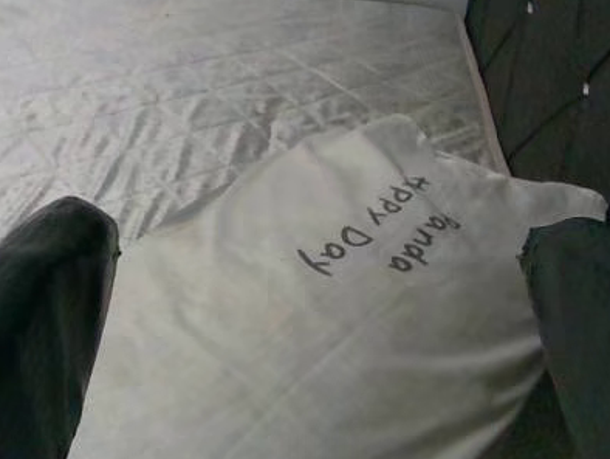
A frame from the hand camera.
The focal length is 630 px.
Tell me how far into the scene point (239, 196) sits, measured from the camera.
About 52.6 cm.
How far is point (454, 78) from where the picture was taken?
About 104.9 cm.
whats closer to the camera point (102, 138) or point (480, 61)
Point (102, 138).
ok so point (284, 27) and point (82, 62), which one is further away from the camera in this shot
Point (284, 27).
